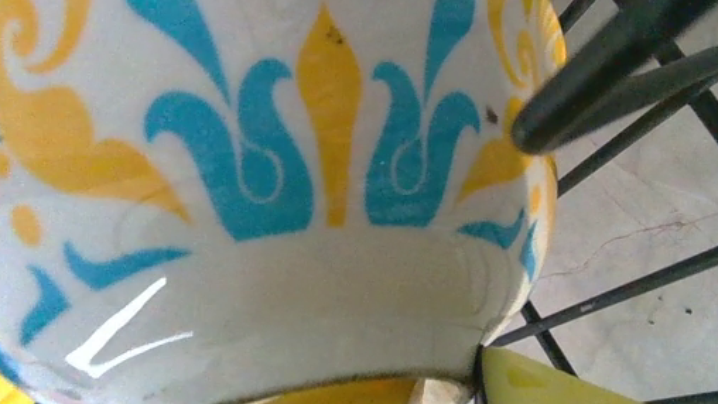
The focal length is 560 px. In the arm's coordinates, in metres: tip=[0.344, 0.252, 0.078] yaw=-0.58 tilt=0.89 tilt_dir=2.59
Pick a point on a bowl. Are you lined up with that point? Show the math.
Bowl: pixel (245, 110)
Where the gripper would land if lowered straight down: (672, 228)
Offset right in the image ≈ -0.011 m
Offset up in the image ≈ 0.050 m
Image right, in the arm's axes = (cos(yaw), sin(yaw)) = (cos(-0.58), sin(-0.58)) = (0.836, -0.548)
Image up, in the arm's axes = (-sin(yaw), cos(yaw)) = (0.548, 0.836)
Move = offset right × image right + offset up × image up = -0.011 × (0.836, -0.548) + 0.050 × (0.548, 0.836) = (0.018, 0.048) m
Goal = tip + move = (0.344, 0.252) + (0.018, 0.048) = (0.362, 0.300) m
Distance to move = √(0.018² + 0.048²) = 0.051 m
Lined up (within 0.02 m)? 0.051 ≥ 0.02, so no
